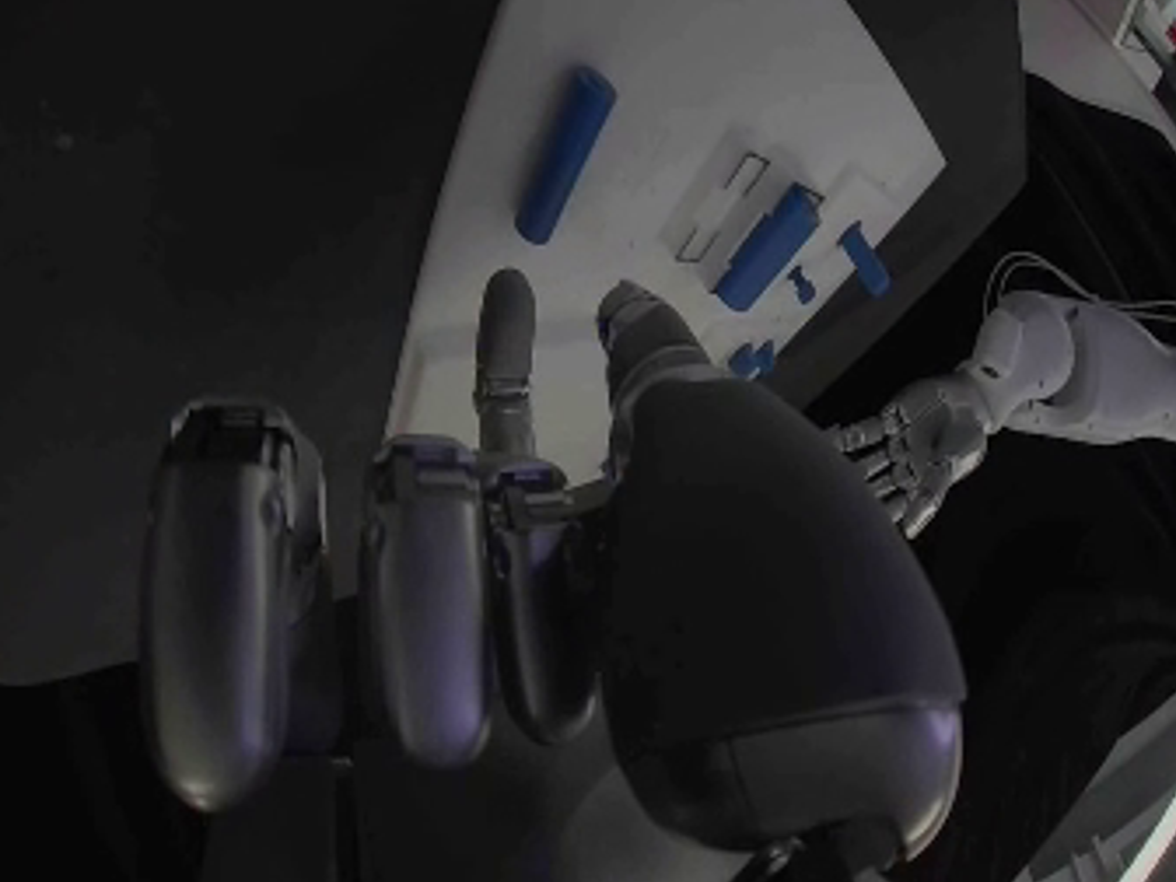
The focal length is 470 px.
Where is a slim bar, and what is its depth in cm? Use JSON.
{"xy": [568, 152], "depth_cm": 13.6}
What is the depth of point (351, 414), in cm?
20.9
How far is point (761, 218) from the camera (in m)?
0.212
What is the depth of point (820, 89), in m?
0.180
